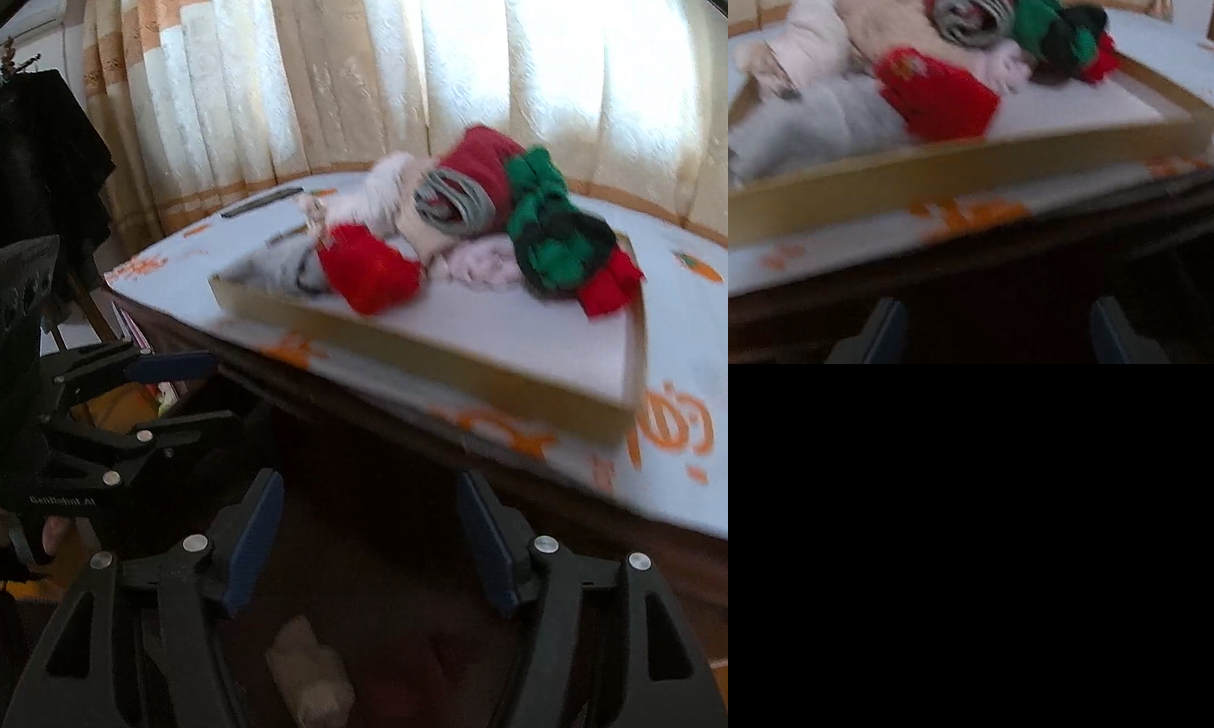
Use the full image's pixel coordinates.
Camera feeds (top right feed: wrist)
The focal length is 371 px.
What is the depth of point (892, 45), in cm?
23.1
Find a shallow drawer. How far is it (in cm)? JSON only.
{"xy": [947, 176], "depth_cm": 15.7}
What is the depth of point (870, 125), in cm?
15.9
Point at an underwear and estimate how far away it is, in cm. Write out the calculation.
Pixel: (935, 97)
Opposite edges: (911, 134), (947, 62)
Span in the image = √((947 − 911)² + (134 − 62)²) = 80 px
Physical span ≈ 4.0 cm
Distance from the camera = focal length × physical span ÷ span in the image = 371 × 4.0 ÷ 80 = 18.6 cm
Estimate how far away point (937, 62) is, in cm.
17.0
